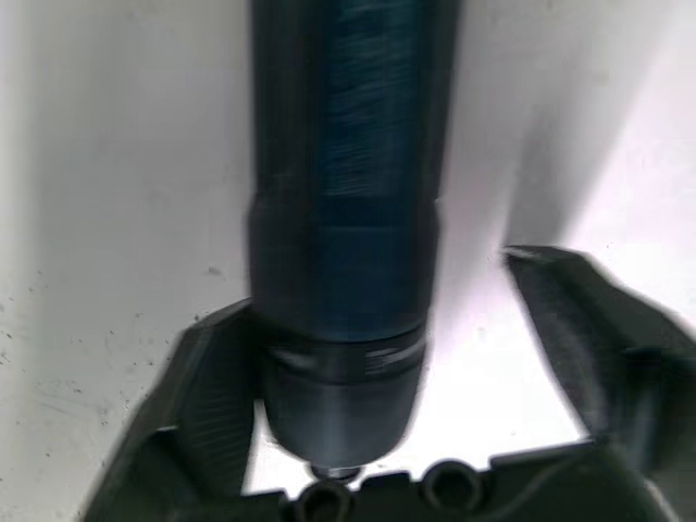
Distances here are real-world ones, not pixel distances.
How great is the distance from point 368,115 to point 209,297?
0.066 metres

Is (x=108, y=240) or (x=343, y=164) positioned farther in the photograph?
(x=108, y=240)

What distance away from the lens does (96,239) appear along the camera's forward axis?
105mm

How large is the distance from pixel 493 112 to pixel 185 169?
6.8cm

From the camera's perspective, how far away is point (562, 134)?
92 mm

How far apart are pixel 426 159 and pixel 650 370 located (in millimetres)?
48

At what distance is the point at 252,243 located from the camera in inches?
3.25

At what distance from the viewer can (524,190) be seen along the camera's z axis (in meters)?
0.096

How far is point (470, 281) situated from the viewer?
4.02 inches

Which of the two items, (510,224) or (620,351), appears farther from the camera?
(510,224)

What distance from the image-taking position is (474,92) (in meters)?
0.087

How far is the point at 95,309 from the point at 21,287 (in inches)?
0.83

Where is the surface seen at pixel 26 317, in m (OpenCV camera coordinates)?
(-0.090, 0.017, 0.118)

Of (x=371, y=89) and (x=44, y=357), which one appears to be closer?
(x=371, y=89)

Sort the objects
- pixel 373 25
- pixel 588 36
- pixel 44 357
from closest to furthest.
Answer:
1. pixel 373 25
2. pixel 588 36
3. pixel 44 357

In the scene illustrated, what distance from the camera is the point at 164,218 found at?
10.0cm

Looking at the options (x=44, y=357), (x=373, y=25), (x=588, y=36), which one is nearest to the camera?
(x=373, y=25)

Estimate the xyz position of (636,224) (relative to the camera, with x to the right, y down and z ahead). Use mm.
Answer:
(68, -7, 99)

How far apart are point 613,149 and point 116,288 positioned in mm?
124

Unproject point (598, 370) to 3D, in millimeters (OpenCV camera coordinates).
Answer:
(41, 19, 69)

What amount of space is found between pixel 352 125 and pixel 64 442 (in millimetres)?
141

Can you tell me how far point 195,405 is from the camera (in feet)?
0.223

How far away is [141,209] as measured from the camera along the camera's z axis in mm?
100
